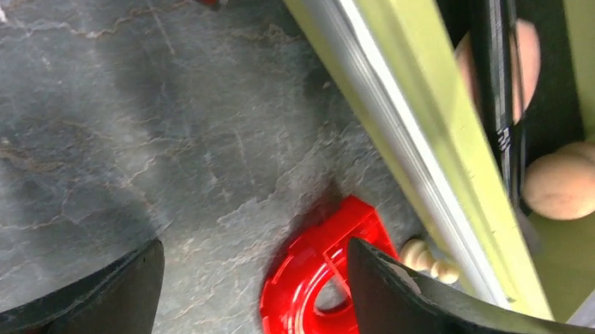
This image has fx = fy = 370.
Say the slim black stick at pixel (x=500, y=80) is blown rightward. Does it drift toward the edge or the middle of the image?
the edge

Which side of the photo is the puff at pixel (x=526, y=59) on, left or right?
right

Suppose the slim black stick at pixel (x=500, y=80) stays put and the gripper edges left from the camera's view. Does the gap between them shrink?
no

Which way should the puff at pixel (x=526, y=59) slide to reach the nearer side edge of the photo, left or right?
right

